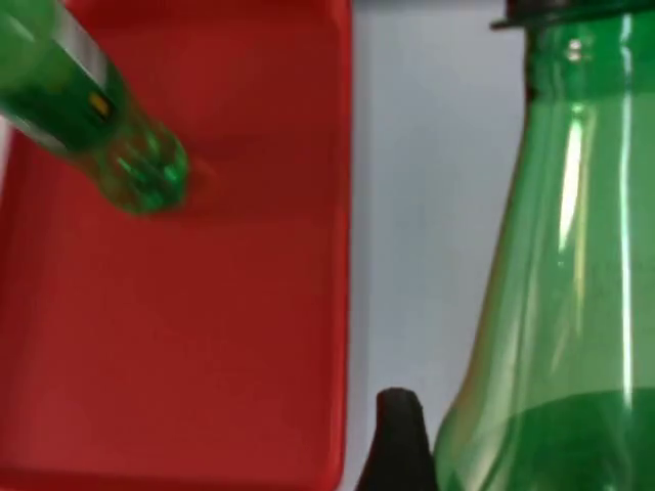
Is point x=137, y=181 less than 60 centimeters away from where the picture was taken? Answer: yes
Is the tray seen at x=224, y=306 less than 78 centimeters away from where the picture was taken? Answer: yes
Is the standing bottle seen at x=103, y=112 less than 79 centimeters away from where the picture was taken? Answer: yes
